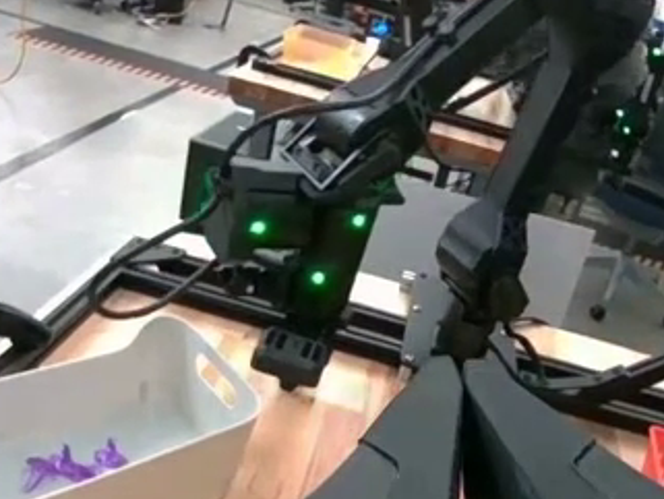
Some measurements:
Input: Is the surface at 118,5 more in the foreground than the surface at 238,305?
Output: No.
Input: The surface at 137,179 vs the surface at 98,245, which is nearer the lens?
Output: The surface at 98,245.
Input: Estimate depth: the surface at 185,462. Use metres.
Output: 0.44 m.
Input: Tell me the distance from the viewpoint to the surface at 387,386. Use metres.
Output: 0.67 m.
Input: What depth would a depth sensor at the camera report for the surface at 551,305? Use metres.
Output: 1.68 m.
